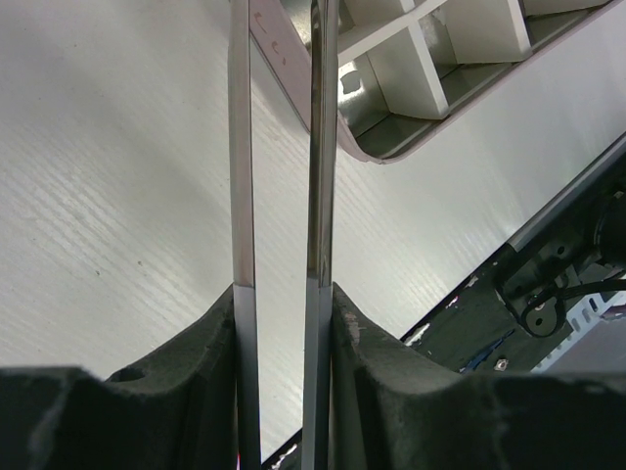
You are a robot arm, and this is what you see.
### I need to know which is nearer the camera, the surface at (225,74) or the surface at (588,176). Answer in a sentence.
Looking at the surface at (225,74) and the surface at (588,176), the camera sits closer to the surface at (225,74).

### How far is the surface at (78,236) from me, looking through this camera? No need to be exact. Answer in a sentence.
Seen from the camera, the surface at (78,236) lies at a depth of 0.20m.

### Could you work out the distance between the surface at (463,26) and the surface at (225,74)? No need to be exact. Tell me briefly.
Straight-line distance, the surface at (463,26) to the surface at (225,74): 0.12m.

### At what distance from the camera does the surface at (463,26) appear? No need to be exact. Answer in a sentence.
The surface at (463,26) is at a depth of 0.21m.

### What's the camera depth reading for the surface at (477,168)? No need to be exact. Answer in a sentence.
The surface at (477,168) appears at a camera distance of 0.26m.

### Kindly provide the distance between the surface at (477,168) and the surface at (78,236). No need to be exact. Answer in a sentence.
Measured in 3D, the distance from the surface at (477,168) to the surface at (78,236) is 0.23m.

